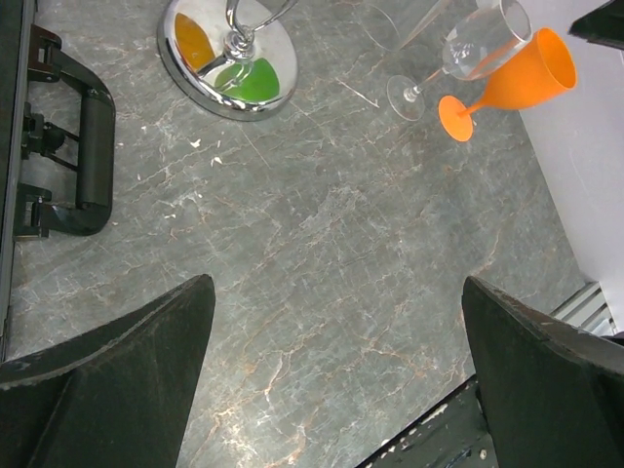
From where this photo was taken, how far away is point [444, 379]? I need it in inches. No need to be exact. 19 inches.
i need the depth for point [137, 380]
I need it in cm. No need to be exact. 10 centimetres.
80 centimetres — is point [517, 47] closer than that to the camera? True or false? True.
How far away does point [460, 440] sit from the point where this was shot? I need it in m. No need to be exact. 0.48 metres.
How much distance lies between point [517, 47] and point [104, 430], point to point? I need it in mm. 500 millimetres.
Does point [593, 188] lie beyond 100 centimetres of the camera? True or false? False.
